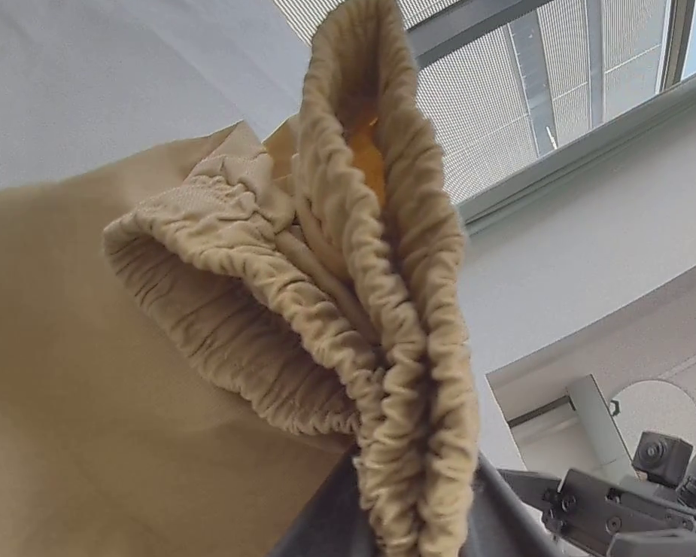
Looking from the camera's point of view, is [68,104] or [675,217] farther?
[675,217]

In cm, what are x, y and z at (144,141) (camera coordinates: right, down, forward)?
(-16.9, -10.7, 29.2)

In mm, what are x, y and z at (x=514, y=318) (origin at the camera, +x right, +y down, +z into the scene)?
(856, 218, 1913)

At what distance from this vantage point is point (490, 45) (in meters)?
1.272

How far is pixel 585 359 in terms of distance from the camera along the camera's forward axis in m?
2.190

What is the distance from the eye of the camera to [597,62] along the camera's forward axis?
1.440m

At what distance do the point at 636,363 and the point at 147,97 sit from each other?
274.5 centimetres

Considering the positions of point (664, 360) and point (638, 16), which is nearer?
point (638, 16)

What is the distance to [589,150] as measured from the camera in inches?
68.35

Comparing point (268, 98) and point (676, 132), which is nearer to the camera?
point (268, 98)

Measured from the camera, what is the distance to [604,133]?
1.696 metres

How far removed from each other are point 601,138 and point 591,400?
1.487 meters

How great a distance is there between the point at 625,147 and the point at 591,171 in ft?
0.802

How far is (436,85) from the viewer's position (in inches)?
54.08

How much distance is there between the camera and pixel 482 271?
6.687ft

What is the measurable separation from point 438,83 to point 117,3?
1.308m

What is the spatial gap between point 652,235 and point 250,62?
6.569 feet

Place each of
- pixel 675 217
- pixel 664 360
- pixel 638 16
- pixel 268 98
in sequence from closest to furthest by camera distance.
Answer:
pixel 268 98, pixel 638 16, pixel 675 217, pixel 664 360

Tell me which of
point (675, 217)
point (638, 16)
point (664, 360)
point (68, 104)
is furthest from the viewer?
point (664, 360)

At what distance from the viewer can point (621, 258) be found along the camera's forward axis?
5.498ft

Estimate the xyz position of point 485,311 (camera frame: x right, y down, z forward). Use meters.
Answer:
(0.725, 0.183, 1.991)

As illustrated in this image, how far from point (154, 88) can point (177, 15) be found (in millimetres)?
174

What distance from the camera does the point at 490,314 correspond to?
1976 millimetres
